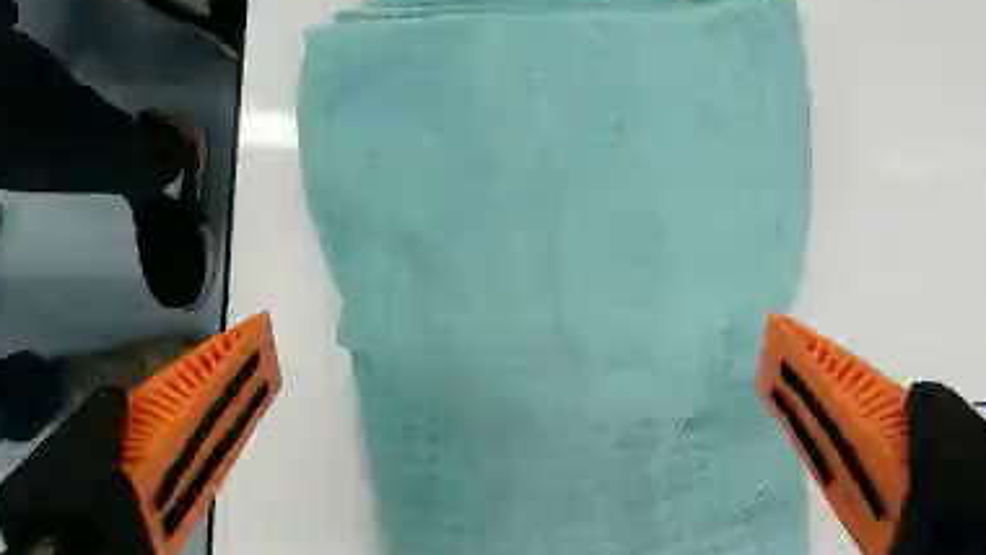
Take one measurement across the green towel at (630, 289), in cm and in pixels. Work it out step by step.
Actual size: about 16.6 cm
Edges: (341, 289), (792, 289)
Size in the image = 792 - 341 = 451 px
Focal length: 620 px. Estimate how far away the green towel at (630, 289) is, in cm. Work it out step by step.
Distance from the camera = focal length * actual size / size in the image = 620 * 16.6 / 451 = 22.8 cm
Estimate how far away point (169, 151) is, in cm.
85.4
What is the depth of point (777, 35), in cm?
23.4
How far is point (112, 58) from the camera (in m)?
0.995
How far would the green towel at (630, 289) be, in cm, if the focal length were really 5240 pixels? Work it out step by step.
Distance from the camera = focal length * actual size / size in the image = 5240 * 16.6 / 451 = 192.9 cm
